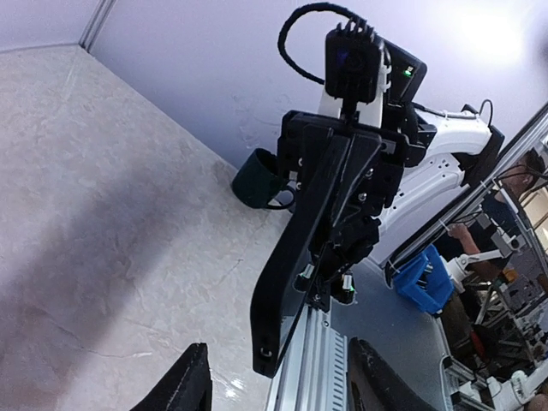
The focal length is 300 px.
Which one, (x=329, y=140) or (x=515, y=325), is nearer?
(x=329, y=140)

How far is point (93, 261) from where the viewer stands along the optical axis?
28.3cm

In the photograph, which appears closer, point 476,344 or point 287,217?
point 287,217

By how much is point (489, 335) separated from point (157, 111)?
3076mm

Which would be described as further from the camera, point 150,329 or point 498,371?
point 498,371

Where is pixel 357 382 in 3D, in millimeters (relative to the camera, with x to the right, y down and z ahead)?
(26, 56, 82)

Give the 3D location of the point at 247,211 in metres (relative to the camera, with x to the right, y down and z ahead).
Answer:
(-0.052, 0.009, 0.561)

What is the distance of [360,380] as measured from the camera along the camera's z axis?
3.16 inches

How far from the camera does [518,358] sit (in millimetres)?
2113

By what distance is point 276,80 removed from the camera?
0.63m

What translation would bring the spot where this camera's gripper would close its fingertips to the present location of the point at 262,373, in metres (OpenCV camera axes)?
(-0.007, 0.028, 0.033)

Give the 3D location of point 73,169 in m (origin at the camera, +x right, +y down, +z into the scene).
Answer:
(-0.271, -0.048, 0.343)

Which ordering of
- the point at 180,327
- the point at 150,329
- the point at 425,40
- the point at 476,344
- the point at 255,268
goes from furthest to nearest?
the point at 476,344
the point at 425,40
the point at 255,268
the point at 180,327
the point at 150,329

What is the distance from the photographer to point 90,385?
0.19 metres

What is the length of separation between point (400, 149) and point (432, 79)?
49.5 cm

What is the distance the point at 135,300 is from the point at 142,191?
0.18 metres

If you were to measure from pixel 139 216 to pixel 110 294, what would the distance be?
130mm

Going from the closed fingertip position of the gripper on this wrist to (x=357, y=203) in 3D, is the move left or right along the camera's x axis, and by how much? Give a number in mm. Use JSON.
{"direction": "right", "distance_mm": 59}

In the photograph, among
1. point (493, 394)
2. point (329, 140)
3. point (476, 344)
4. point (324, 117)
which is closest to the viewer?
point (329, 140)

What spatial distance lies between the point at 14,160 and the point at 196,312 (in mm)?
302

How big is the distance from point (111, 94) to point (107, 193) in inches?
11.28

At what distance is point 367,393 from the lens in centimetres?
7.4

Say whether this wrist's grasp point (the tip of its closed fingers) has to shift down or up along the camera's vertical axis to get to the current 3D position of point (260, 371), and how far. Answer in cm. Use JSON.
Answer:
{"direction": "down", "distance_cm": 2.6}

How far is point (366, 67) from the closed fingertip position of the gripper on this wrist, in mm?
164

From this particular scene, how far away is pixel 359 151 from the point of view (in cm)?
19.2

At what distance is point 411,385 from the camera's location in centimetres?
47.7

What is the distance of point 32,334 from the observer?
7.31 inches
